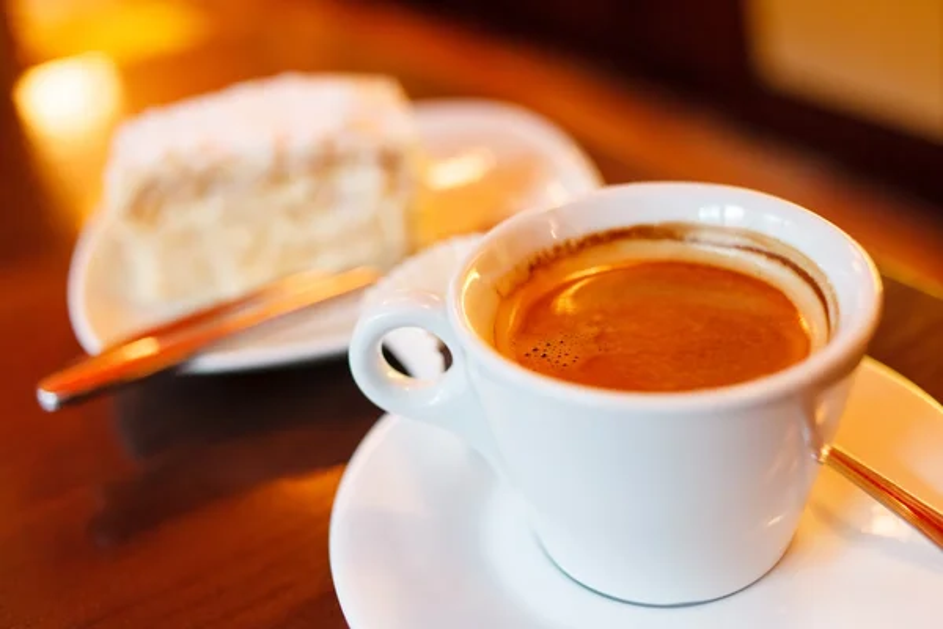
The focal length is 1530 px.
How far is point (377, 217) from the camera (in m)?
0.457
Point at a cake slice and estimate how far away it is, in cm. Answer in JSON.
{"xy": [261, 184], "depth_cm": 44.1}
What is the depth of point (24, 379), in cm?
39.8
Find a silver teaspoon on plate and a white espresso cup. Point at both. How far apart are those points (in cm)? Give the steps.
Silver teaspoon on plate: at (194, 334), depth ≈ 38.3 cm
White espresso cup: at (638, 447), depth ≈ 27.2 cm
Difference in the image plane ≈ 10.1 cm
Depth difference = 38.3 − 27.2 = 11.1 cm
Straight-line distance = √(difference in the image plane² + depth difference²) = √(10.1² + 11.1²) = 15.0 cm
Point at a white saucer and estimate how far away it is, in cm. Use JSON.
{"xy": [461, 181], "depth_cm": 50.6}
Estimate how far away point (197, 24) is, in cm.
67.2
